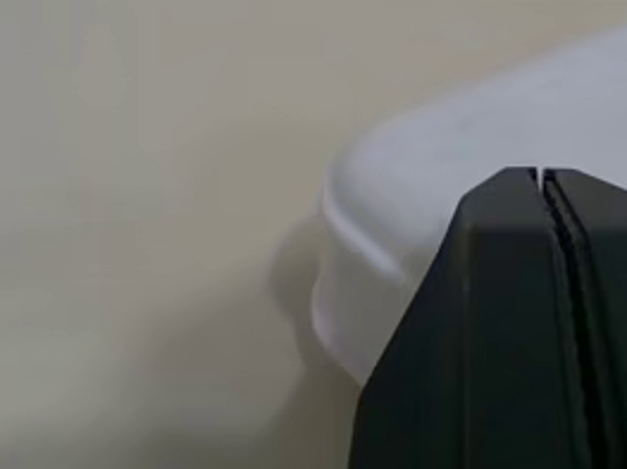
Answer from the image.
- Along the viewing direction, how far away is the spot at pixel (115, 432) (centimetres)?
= 13.3
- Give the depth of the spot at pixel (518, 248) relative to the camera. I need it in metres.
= 0.074
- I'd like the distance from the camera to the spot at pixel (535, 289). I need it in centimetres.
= 7.0
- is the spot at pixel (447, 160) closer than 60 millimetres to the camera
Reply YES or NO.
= NO
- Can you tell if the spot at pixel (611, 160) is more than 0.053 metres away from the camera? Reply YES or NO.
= YES
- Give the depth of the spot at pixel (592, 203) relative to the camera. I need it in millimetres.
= 83
